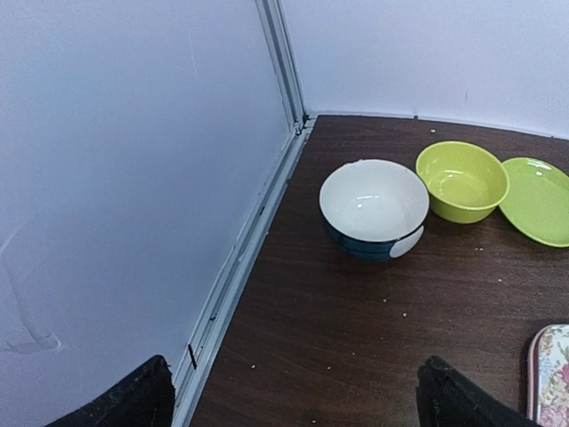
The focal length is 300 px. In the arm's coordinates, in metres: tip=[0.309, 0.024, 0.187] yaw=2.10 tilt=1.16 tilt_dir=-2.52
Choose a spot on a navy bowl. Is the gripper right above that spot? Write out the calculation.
Navy bowl: pixel (374, 200)
Spot straight below the gripper: (334, 415)
Error right in the picture ≈ 0.064 m
Error up in the picture ≈ 0.221 m
Picture right, in the arm's axes = (cos(yaw), sin(yaw)) = (cos(2.10), sin(2.10)) = (-0.505, 0.863)
Picture up, in the arm's axes = (-sin(yaw), cos(yaw)) = (-0.863, -0.505)
Move = error right · picture right + error up · picture up = 0.064 · (-0.505, 0.863) + 0.221 · (-0.863, -0.505) = (-0.223, -0.056) m
Goal = tip + move = (0.309, 0.024) + (-0.223, -0.056) = (0.086, -0.032) m
Length of the move = √((-0.223)² + (-0.056)²) = 0.230 m
Lined up (within 0.02 m)? 0.230 ≥ 0.02, so no
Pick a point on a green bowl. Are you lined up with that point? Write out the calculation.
Green bowl: pixel (467, 181)
Spot straight below the gripper: (334, 415)
Error right in the picture ≈ 0.192 m
Error up in the picture ≈ 0.241 m
Picture right, in the arm's axes = (cos(yaw), sin(yaw)) = (cos(2.10), sin(2.10)) = (-0.505, 0.863)
Picture up, in the arm's axes = (-sin(yaw), cos(yaw)) = (-0.863, -0.505)
Move = error right · picture right + error up · picture up = 0.192 · (-0.505, 0.863) + 0.241 · (-0.863, -0.505) = (-0.305, 0.044) m
Goal = tip + move = (0.309, 0.024) + (-0.305, 0.044) = (0.004, 0.068) m
Length of the move = √((-0.305)² + 0.044²) = 0.308 m
Lined up (within 0.02 m)? 0.308 ≥ 0.02, so no
